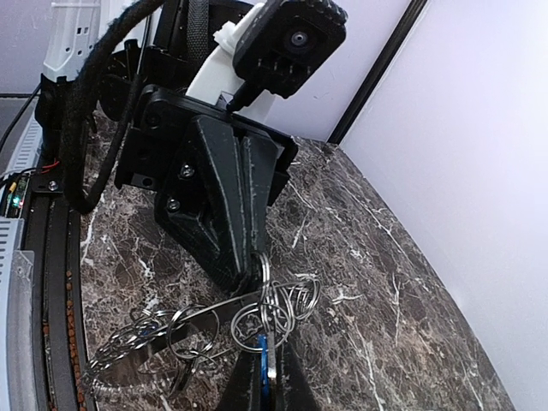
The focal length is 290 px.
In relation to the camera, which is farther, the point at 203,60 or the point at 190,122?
the point at 203,60

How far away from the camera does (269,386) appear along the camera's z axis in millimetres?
68

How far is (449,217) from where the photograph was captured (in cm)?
62.6

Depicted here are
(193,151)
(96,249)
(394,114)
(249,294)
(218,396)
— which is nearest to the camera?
(249,294)

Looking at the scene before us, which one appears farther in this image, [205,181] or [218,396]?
[218,396]

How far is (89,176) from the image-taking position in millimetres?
395

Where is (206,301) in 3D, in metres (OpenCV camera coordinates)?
(-0.072, 0.117, 0.342)

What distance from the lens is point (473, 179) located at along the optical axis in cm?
57.3

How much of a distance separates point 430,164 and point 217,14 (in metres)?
0.68

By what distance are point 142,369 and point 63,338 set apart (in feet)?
0.29

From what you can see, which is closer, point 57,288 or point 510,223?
point 57,288

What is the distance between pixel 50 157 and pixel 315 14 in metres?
0.44

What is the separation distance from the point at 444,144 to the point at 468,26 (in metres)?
0.33

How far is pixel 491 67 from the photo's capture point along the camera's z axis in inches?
19.90

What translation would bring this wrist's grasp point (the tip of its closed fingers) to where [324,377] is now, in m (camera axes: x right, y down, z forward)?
(0.074, 0.165, 0.232)

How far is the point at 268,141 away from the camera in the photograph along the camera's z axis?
0.499 feet

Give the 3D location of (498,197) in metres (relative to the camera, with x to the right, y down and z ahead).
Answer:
(0.525, -0.020, 0.517)

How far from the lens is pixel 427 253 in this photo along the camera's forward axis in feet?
2.21

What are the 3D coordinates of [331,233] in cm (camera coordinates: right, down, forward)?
(12.6, 5.1, 54.8)

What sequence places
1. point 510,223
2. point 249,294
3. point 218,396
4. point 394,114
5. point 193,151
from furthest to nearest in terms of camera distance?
point 394,114
point 510,223
point 218,396
point 193,151
point 249,294

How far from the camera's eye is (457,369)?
41.3 centimetres

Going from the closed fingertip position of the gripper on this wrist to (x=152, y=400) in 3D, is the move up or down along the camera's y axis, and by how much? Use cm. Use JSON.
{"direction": "down", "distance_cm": 13.9}

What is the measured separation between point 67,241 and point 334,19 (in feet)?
1.20

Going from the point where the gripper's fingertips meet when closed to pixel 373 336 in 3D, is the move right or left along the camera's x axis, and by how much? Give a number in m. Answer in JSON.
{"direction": "right", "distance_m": 0.168}

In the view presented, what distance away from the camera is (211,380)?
0.895 feet

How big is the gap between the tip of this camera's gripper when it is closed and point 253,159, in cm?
8.5

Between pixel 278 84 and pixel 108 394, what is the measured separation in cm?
29.8
